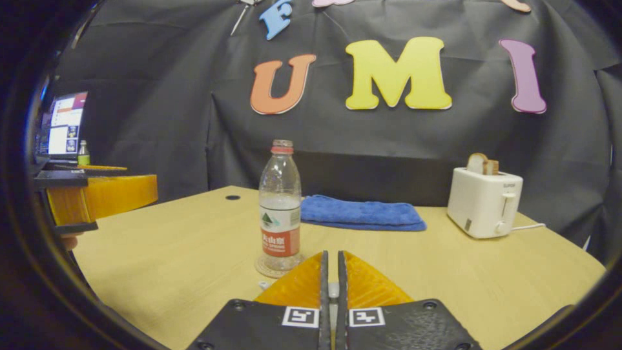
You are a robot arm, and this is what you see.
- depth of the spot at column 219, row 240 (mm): 394
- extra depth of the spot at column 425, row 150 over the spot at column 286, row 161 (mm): 260
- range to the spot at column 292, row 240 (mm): 286
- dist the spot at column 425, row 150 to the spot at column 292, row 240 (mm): 483
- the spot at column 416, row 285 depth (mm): 241
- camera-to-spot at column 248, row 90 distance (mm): 842
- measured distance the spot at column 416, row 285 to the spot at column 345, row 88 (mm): 672
